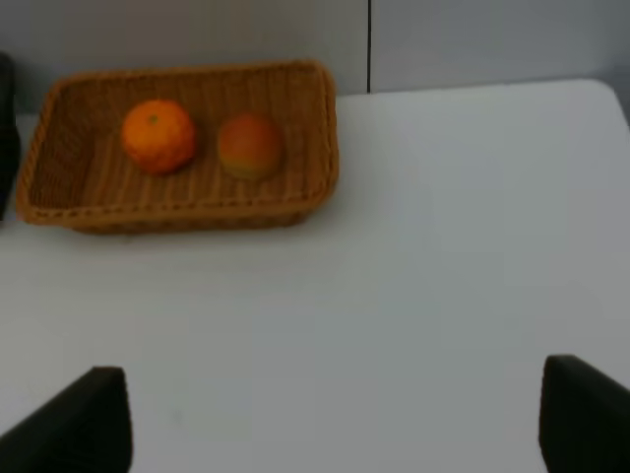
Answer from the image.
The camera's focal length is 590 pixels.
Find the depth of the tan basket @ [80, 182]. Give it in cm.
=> about 61.8 cm
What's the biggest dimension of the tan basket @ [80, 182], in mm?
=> about 290 mm
